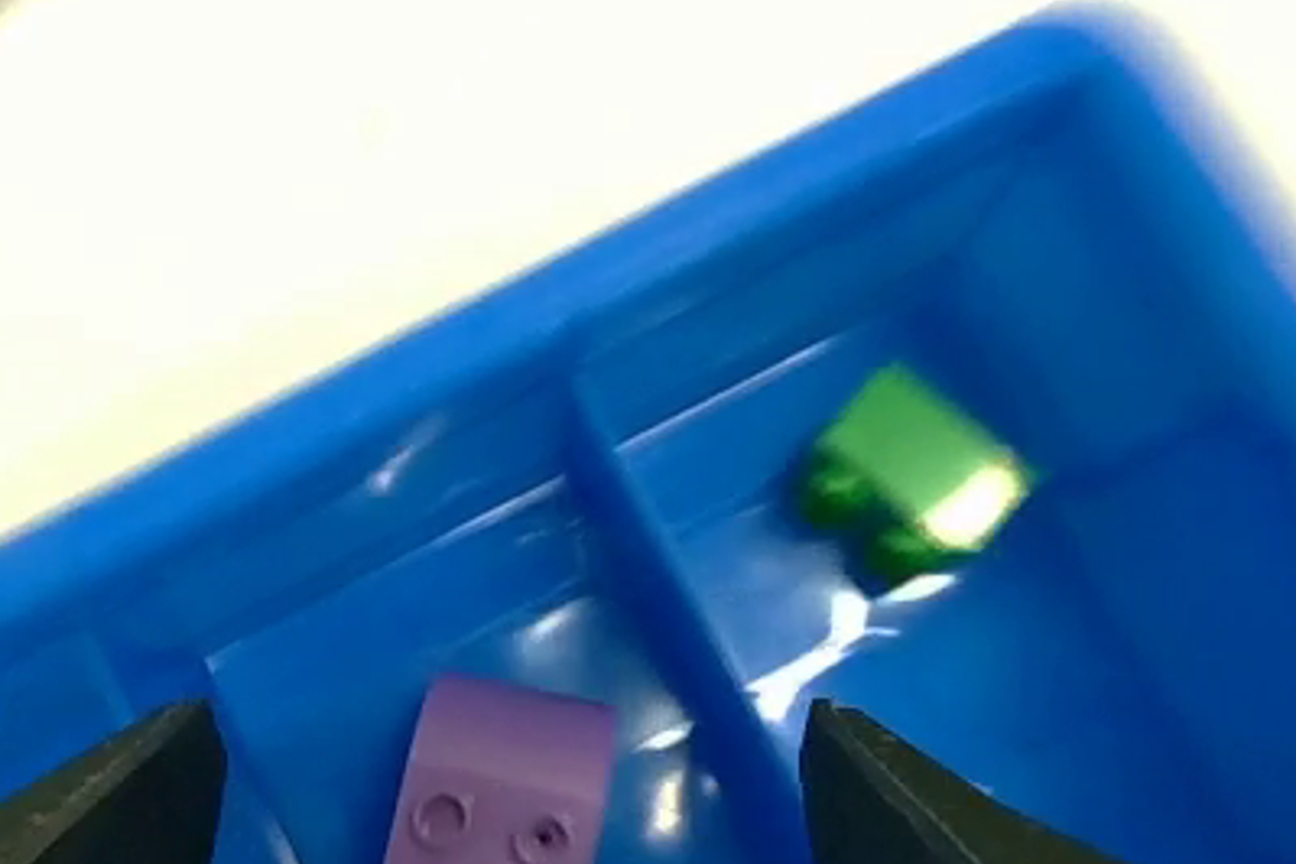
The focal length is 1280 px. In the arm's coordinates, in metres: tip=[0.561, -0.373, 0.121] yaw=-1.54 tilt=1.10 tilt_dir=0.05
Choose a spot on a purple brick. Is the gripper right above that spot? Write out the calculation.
Purple brick: pixel (498, 816)
Where the gripper would land: (534, 770)
Error right in the picture ~ -0.006 m
Error up in the picture ~ -0.007 m
Picture right, in the arm's axes = (cos(yaw), sin(yaw)) = (cos(-1.54), sin(-1.54)) = (0.031, -1.000)
Picture up, in the arm's axes = (-sin(yaw), cos(yaw)) = (1.000, 0.031)
Move = error right * picture right + error up * picture up = -0.006 * (0.031, -1.000) + (-0.007) * (1.000, 0.031) = (-0.007, 0.006) m
Target = tip + move = (0.561, -0.373) + (-0.007, 0.006) = (0.554, -0.367) m
Distance to move = sqrt((-0.007)**2 + 0.006**2) = 0.009 m
Lined up (within 0.02 m)? 0.009 < 0.02, so yes
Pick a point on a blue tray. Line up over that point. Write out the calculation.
Blue tray: pixel (1226, 657)
Where the gripper would land: (534, 770)
Error right in the picture ~ 0.114 m
Error up in the picture ~ 0.018 m
Picture right, in the arm's axes = (cos(yaw), sin(yaw)) = (cos(-1.54), sin(-1.54)) = (0.031, -1.000)
Picture up, in the arm's axes = (-sin(yaw), cos(yaw)) = (1.000, 0.031)
Move = error right * picture right + error up * picture up = 0.114 * (0.031, -1.000) + 0.018 * (1.000, 0.031) = (0.022, -0.113) m
Target = tip + move = (0.561, -0.373) + (0.022, -0.113) = (0.583, -0.486) m
Distance to move = sqrt(0.022**2 + (-0.113)**2) = 0.115 m
Lined up to begin with (within 0.02 m)? 0.115 >= 0.02, so no
